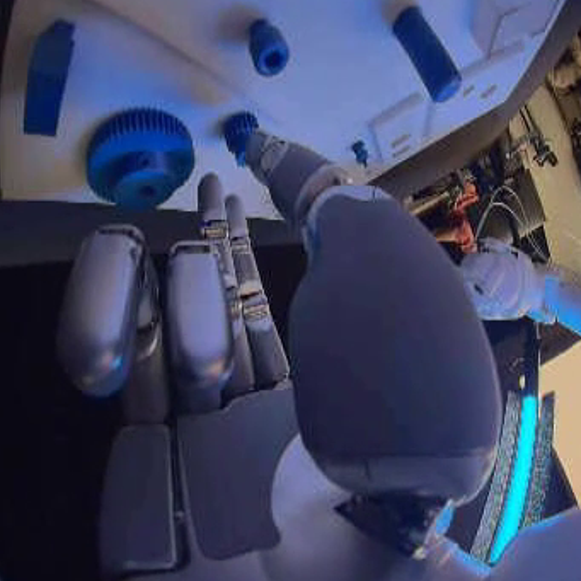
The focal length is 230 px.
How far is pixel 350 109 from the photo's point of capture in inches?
5.77

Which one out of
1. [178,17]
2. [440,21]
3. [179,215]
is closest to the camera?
[178,17]

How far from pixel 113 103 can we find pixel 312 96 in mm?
111

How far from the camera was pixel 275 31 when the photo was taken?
5.9 centimetres

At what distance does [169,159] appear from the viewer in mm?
106

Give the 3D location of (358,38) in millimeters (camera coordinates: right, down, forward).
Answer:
(35, -101, 84)

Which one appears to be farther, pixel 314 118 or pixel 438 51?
pixel 314 118

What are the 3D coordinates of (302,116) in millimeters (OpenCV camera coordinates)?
(8, -93, 136)

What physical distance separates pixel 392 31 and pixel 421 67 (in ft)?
0.089

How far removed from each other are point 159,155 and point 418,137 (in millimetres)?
281

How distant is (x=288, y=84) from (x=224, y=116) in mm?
40

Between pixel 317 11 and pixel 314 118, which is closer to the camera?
pixel 317 11

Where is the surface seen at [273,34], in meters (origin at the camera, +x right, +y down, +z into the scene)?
(-0.006, -0.069, 0.059)

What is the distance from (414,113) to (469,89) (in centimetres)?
7.1

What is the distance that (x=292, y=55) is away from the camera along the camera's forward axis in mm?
84

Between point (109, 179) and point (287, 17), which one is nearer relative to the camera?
point (287, 17)

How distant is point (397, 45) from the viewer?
0.093m

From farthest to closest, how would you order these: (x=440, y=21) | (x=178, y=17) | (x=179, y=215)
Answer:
(x=179, y=215) → (x=440, y=21) → (x=178, y=17)

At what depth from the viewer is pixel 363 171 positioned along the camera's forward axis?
29.0 centimetres

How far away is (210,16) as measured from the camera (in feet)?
0.181

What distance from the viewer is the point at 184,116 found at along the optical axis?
0.101 meters

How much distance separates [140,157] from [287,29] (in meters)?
0.085

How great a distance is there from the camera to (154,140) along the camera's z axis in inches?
3.65
